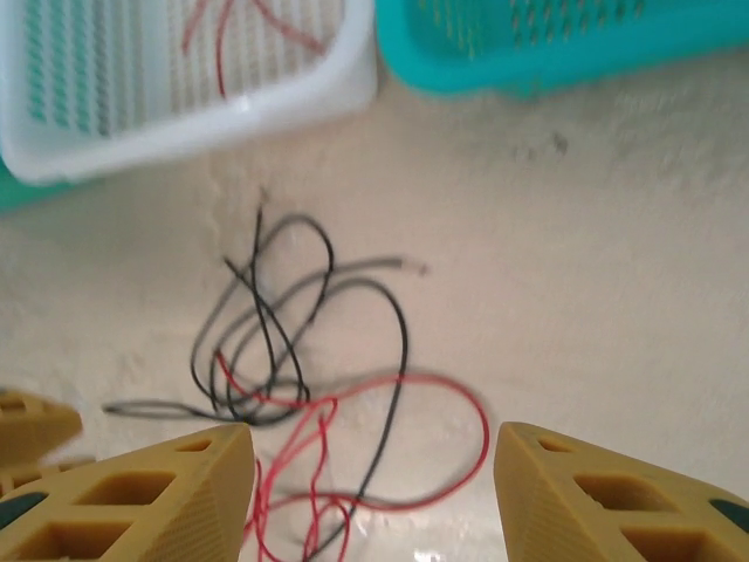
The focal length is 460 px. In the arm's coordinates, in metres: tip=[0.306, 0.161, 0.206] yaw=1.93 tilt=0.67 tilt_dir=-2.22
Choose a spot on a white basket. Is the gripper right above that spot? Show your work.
White basket: at (293, 89)
Spot straight below the gripper: (503, 364)
Offset right in the image ≈ -0.076 m
Offset up in the image ≈ 0.130 m
Image right, in the arm's axes = (cos(yaw), sin(yaw)) = (cos(1.93), sin(1.93)) = (-0.352, 0.936)
Image up, in the arm's axes = (-sin(yaw), cos(yaw)) = (-0.936, -0.352)
Move = offset right × image right + offset up × image up = -0.076 × (-0.352, 0.936) + 0.130 × (-0.936, -0.352) = (-0.095, -0.117) m
Target = tip + move = (0.306, 0.161) + (-0.095, -0.117) = (0.211, 0.044) m
Length of the move = √((-0.095)² + (-0.117)²) = 0.151 m
Lined up (within 0.02 m)? 0.151 ≥ 0.02, so no
